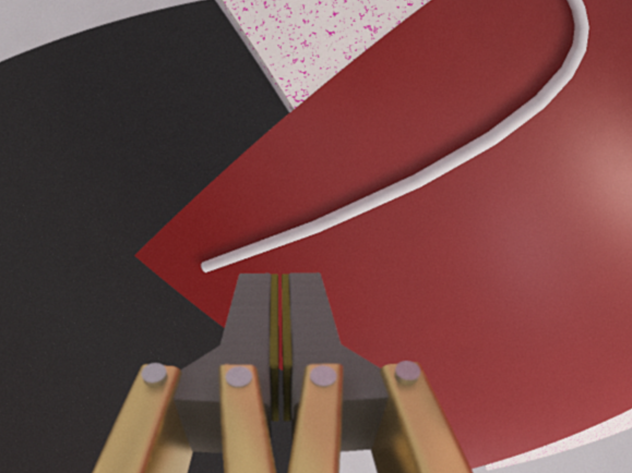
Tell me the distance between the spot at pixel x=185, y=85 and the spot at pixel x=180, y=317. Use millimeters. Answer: Approx. 404 mm
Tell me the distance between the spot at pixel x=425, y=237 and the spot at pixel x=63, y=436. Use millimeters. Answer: Approx. 329 mm
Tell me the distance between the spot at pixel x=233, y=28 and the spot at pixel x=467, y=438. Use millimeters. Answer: Approx. 989 mm
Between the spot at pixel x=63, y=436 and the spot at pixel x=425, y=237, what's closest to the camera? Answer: The spot at pixel x=425, y=237
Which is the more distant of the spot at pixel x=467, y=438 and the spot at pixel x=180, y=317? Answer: The spot at pixel x=180, y=317
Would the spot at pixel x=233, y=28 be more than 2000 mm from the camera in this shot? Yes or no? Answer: No
